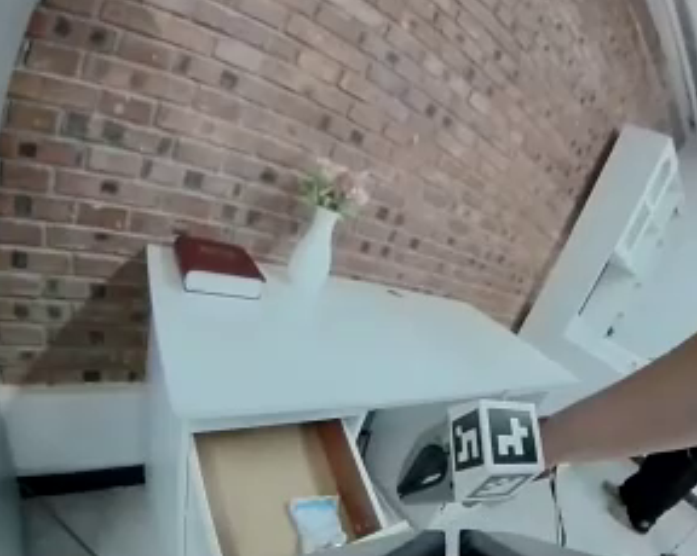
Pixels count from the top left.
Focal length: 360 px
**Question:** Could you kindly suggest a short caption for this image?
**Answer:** White desk with an open drawer by a brick wall

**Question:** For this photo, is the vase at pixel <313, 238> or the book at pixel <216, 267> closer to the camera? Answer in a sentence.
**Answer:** The book is closer.

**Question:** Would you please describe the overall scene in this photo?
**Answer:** A white desk stands against a brick wall, with a red book and a white vase of flowers on top. Its drawer is open, showing a small white and blue packet inside. On the right, a person's arm reaches in near a cube with black and white marker patterns, and a white shelf-like unit stands behind.

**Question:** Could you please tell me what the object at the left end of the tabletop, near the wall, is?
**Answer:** A dark red book

